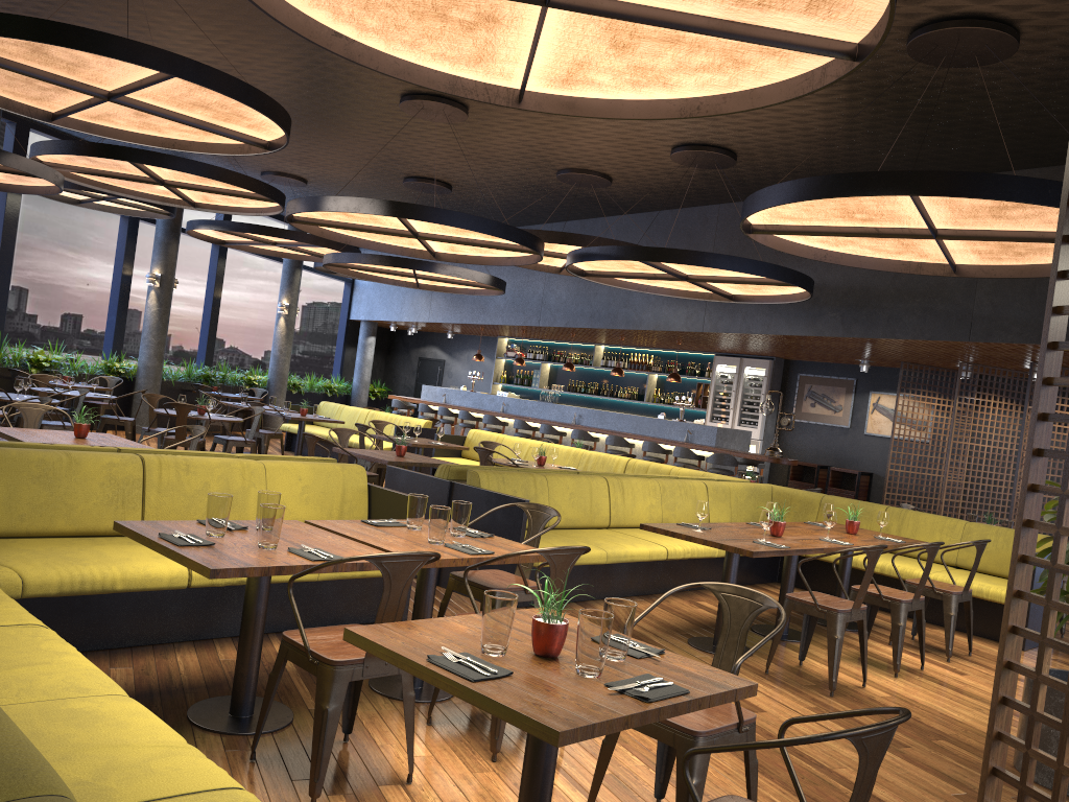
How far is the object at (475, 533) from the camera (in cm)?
488.2
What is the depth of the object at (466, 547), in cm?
441.4
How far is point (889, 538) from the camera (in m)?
7.362
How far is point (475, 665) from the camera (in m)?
2.579
